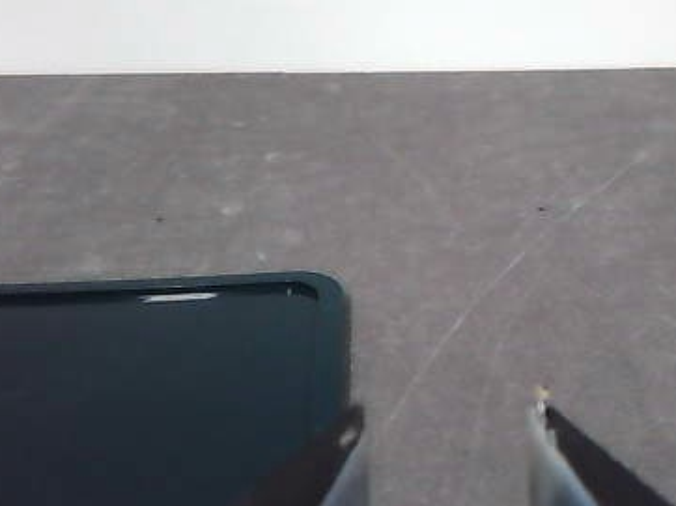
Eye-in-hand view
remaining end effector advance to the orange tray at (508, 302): can't see any orange tray
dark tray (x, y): (79, 409)
